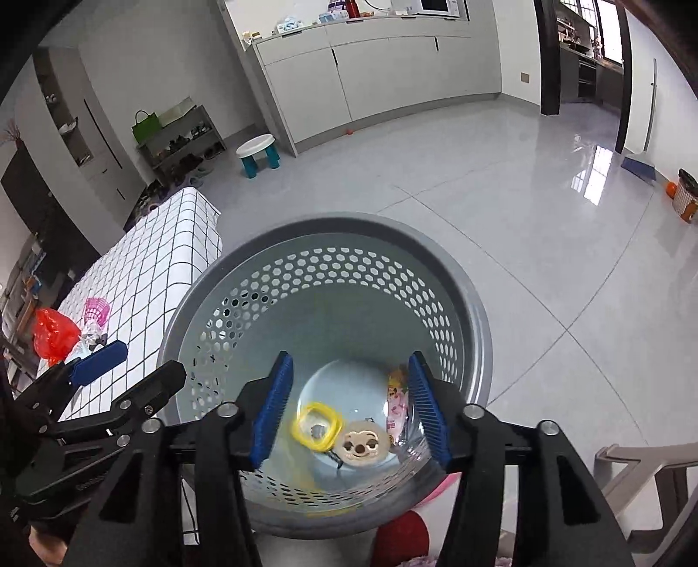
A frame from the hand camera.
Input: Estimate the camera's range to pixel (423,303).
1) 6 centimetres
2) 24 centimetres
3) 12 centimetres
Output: 2
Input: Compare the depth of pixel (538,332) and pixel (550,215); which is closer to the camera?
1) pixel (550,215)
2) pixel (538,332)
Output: 2
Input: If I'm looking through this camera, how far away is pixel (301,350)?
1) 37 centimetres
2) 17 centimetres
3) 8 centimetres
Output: 1
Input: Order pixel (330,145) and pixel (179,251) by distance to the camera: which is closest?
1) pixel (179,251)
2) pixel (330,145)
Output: 1
